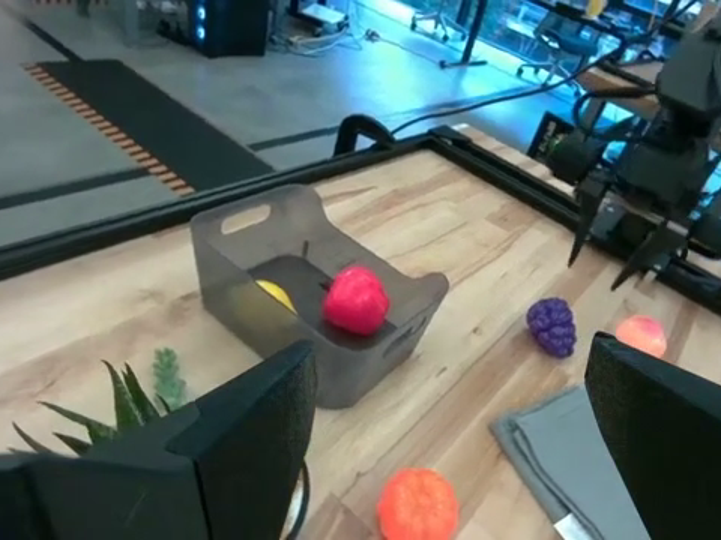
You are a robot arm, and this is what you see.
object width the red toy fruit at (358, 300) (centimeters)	5.5
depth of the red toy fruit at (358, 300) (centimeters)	42.6
